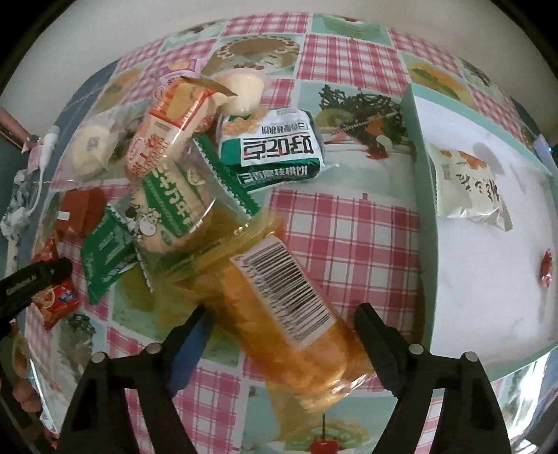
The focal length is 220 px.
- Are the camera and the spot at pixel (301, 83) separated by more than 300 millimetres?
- nope
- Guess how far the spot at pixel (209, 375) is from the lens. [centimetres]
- 11 centimetres
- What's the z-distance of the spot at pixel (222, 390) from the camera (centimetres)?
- 11 centimetres
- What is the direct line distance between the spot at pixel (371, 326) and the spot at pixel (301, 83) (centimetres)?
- 20 centimetres
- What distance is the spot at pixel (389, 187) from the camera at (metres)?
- 0.13 metres
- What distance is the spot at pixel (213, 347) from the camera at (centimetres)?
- 12 centimetres
